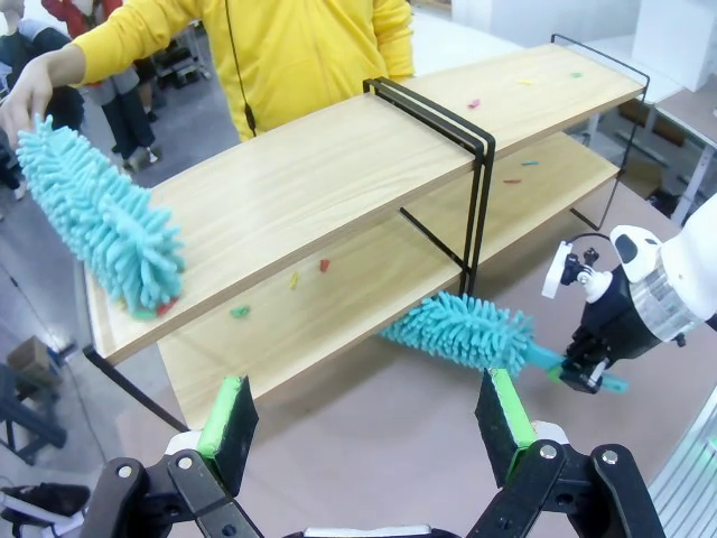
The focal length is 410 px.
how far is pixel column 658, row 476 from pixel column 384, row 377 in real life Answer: 57 cm.
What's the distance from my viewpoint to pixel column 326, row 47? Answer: 63 cm.
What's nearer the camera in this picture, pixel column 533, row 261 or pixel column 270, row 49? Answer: Pixel column 270, row 49.
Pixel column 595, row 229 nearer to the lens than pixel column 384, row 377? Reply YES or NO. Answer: NO.
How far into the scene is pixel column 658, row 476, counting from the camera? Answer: 54 cm.
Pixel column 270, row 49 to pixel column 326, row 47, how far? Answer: 10 cm.
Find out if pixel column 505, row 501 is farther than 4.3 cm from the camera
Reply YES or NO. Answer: YES.
